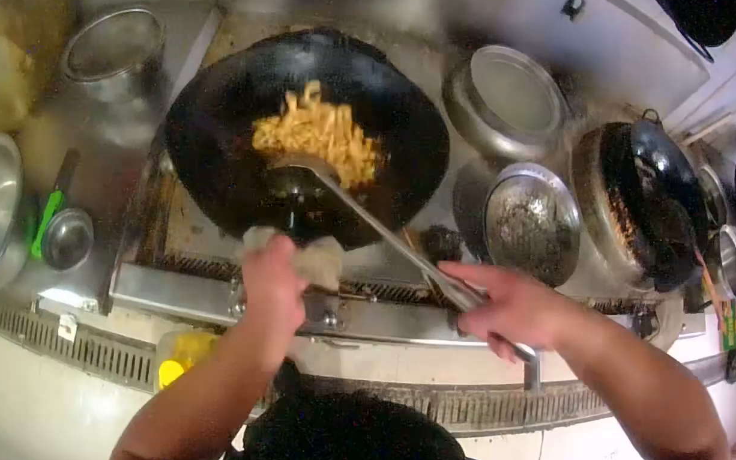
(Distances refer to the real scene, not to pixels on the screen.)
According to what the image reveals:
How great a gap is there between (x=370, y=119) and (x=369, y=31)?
0.476 meters

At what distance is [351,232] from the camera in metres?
0.661

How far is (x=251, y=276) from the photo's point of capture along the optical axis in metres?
0.396

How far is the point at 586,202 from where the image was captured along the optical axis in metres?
0.896

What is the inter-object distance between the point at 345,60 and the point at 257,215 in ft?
1.230

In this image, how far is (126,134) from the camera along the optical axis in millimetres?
692

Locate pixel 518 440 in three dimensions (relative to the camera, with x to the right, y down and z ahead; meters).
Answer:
(0.686, 0.928, 1.350)

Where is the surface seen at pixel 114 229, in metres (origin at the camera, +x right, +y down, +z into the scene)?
(-0.521, 0.002, 0.633)

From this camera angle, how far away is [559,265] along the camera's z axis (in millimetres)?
793

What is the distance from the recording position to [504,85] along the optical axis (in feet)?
2.848

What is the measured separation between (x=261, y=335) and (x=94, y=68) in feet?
2.608

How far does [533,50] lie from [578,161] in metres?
0.339

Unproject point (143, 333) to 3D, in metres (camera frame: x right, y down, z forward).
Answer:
(-0.851, 0.408, 1.192)

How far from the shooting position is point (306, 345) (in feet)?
4.501

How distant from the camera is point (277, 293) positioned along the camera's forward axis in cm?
37.7

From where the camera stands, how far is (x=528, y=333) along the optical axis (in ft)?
1.055

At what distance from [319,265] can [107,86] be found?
718 millimetres
